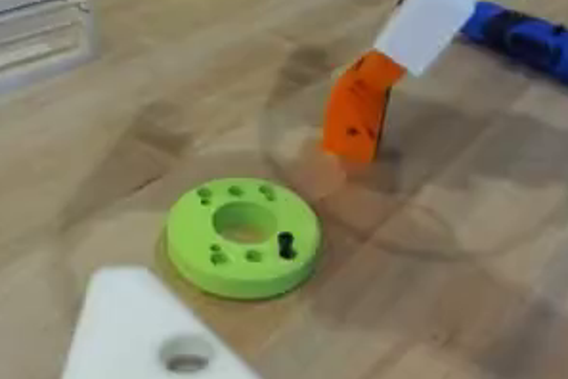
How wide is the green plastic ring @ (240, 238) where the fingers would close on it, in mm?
86
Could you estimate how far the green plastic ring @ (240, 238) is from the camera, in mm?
413
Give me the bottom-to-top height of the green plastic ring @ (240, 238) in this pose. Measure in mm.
22
